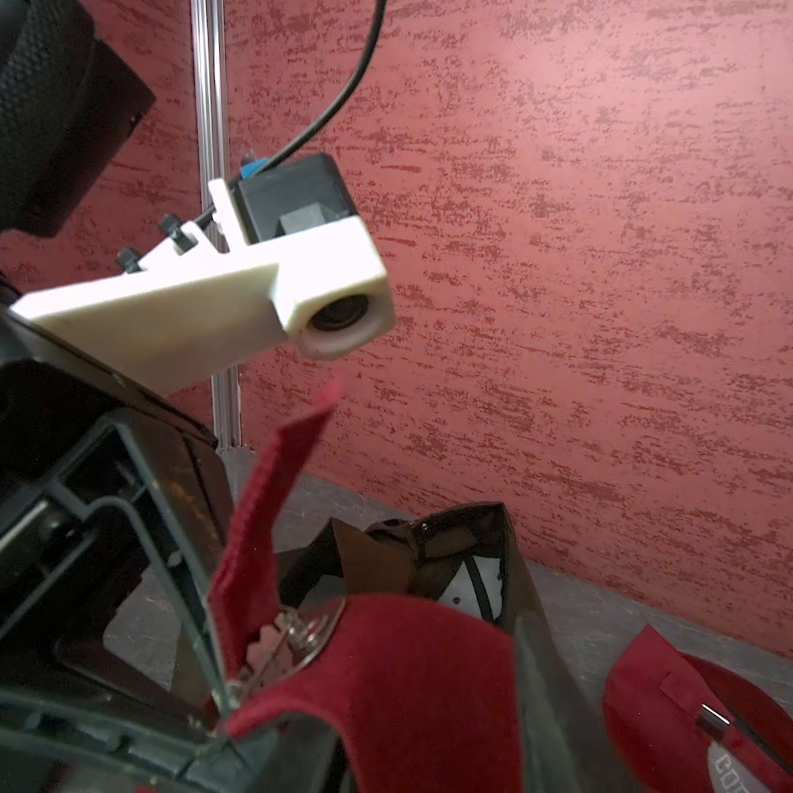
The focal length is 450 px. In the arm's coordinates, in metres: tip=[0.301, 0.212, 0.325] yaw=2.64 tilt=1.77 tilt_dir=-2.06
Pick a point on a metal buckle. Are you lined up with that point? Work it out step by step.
Metal buckle: at (272, 665)
Going straight down, the gripper lands at: (445, 642)
Gap right in the picture ≈ -0.036 m
Gap up in the picture ≈ -0.006 m
Picture right, in the arm's axes = (cos(yaw), sin(yaw)) = (cos(2.64), sin(2.64)) = (-0.877, 0.481)
Picture up, in the arm's axes = (-sin(yaw), cos(yaw)) = (-0.481, -0.877)
Move = gap right · picture right + gap up · picture up = -0.036 · (-0.877, 0.481) + (-0.006) · (-0.481, -0.877) = (0.034, -0.012) m
Goal = tip + move = (0.301, 0.212) + (0.034, -0.012) = (0.335, 0.200) m
Length of the move = √(0.034² + (-0.012)²) = 0.036 m
Lined up (within 0.02 m)? 0.036 ≥ 0.02, so no
